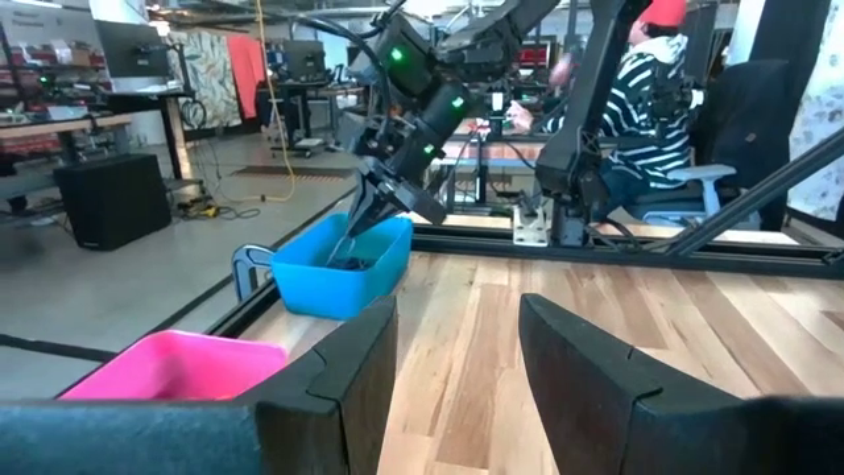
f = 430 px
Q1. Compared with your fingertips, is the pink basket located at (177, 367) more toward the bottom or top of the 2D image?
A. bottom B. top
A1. A. bottom

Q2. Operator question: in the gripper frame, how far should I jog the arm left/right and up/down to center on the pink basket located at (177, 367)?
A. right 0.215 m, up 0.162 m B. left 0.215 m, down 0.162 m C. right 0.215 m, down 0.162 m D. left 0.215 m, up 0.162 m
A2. B. left 0.215 m, down 0.162 m

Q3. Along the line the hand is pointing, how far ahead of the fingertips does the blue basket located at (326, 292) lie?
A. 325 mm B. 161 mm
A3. A. 325 mm

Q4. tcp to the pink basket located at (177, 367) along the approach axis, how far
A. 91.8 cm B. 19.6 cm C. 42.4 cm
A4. B. 19.6 cm

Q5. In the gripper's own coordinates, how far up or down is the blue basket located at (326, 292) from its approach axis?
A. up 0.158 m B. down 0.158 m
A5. B. down 0.158 m

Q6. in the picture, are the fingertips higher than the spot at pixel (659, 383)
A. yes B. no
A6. A. yes

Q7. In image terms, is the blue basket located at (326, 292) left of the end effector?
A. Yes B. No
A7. A. Yes

